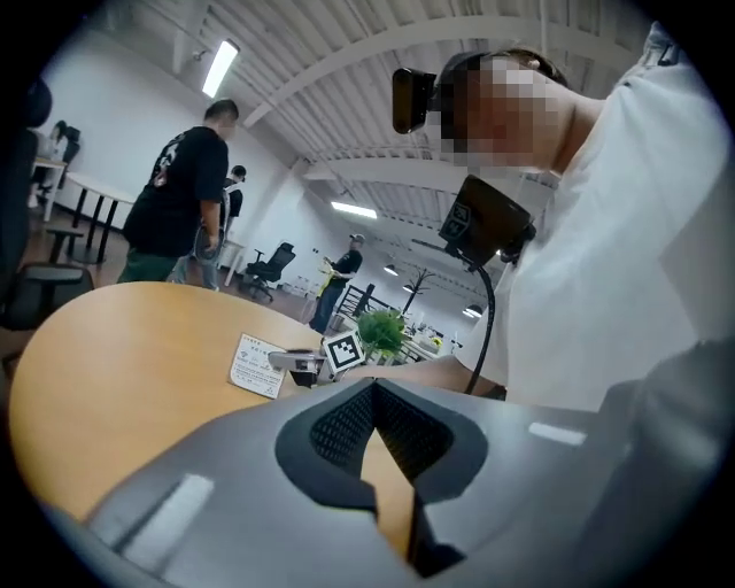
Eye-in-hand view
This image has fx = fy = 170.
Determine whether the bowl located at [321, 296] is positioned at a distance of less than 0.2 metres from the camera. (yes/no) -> Not in this picture
